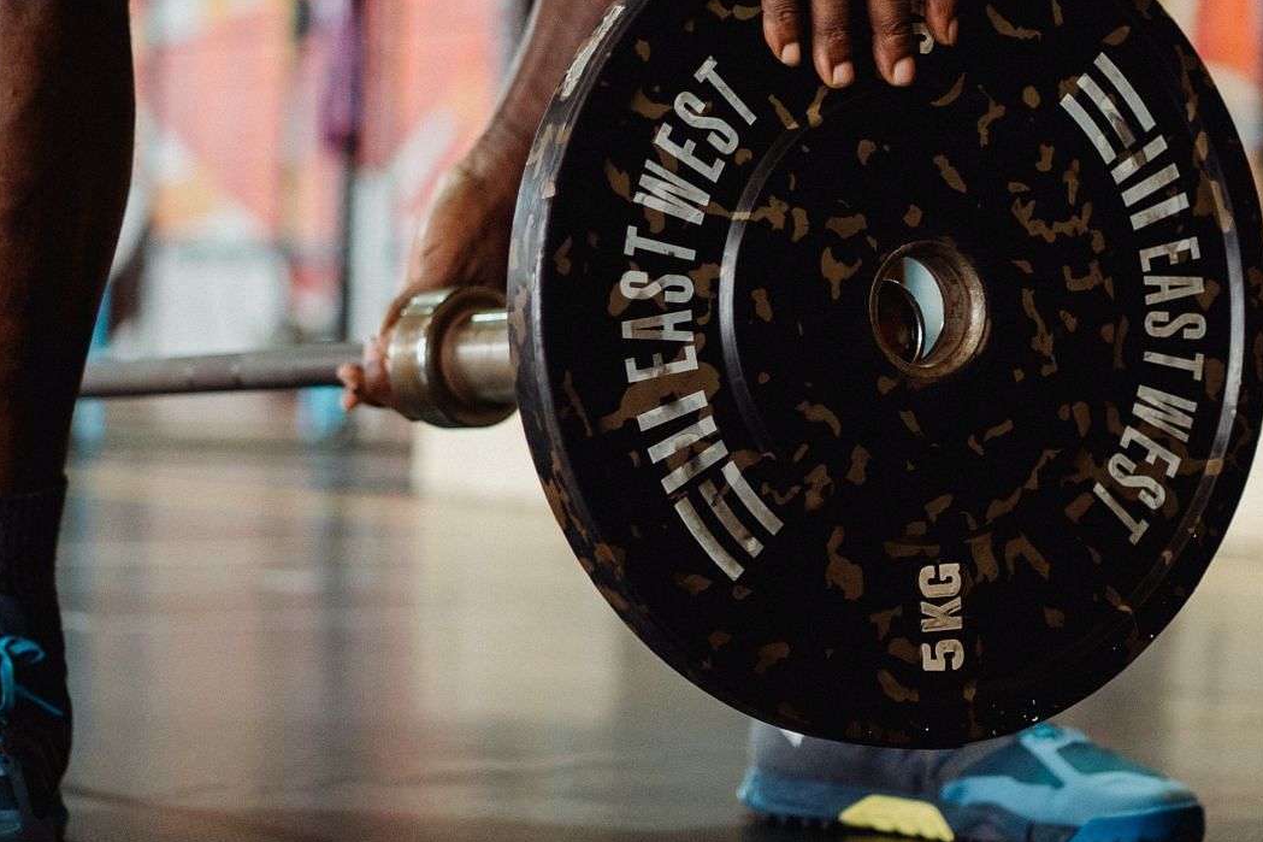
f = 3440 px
### What's the camera depth reading for the blue sneaker @ (x=980, y=793)?
Its depth is about 2.02m.

